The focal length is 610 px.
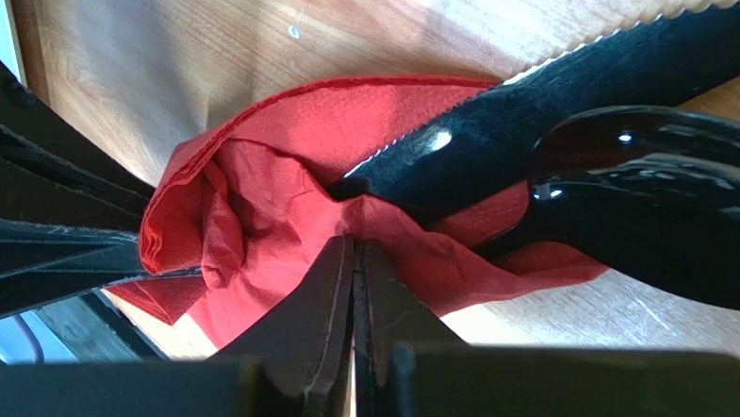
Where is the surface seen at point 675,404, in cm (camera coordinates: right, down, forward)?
(1.6, 1.0, 3.3)

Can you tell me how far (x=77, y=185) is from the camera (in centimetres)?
15.8

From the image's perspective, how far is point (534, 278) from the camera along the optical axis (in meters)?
0.118

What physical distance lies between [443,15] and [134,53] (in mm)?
116

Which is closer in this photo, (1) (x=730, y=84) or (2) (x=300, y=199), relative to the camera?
(1) (x=730, y=84)

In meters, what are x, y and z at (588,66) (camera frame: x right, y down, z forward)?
(0.034, -0.022, 0.095)

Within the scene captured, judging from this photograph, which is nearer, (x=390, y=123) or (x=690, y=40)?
(x=690, y=40)

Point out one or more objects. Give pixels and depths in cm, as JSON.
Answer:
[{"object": "serrated knife", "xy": [665, 58], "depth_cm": 8.7}, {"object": "spoon", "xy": [735, 236], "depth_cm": 9.3}, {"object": "napkin", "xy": [268, 199], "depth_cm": 15.6}]

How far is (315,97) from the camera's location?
133mm

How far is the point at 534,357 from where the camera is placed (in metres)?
0.035

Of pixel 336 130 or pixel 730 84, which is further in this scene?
pixel 336 130

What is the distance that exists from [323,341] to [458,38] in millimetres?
59

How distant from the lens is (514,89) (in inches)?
4.11

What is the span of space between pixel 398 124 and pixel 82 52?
139mm

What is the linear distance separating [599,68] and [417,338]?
50 millimetres

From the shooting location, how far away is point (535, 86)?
0.334 ft

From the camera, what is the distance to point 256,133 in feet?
0.484

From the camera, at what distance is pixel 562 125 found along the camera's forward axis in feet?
0.333
